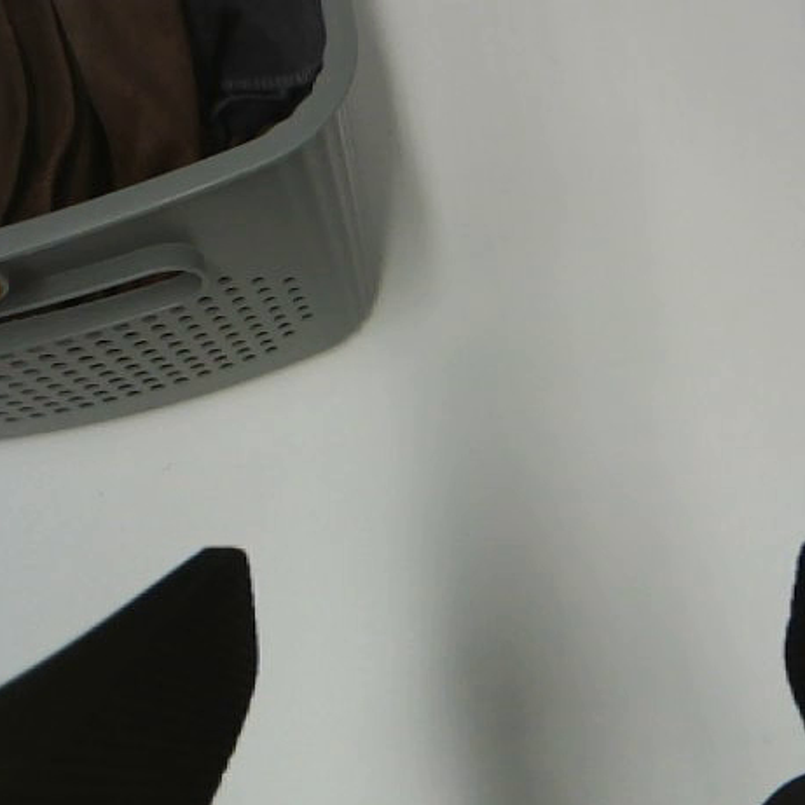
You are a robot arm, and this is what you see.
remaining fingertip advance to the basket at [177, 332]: 23.7 cm
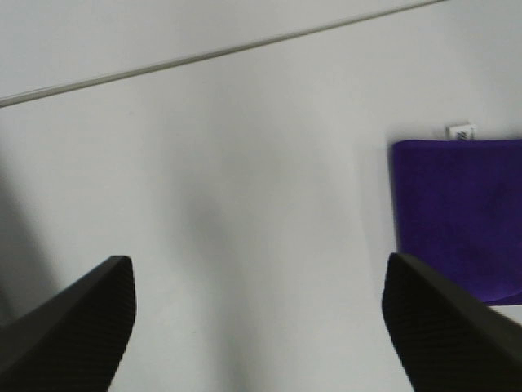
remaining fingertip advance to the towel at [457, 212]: 22.2 cm
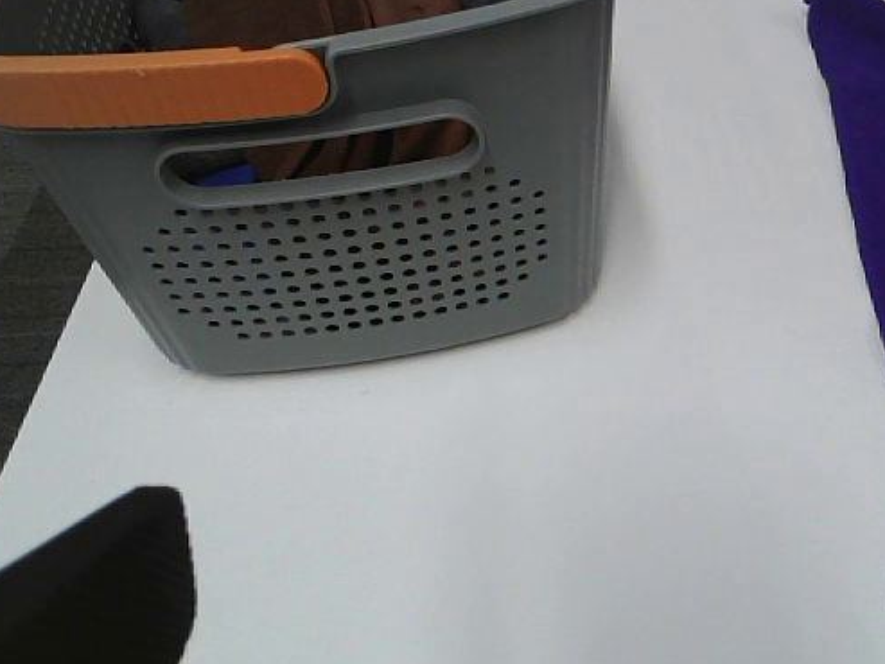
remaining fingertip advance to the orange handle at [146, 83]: 21.5 cm
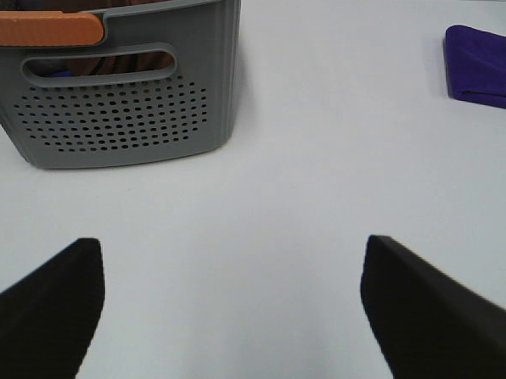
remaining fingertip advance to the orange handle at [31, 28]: 21.2 cm
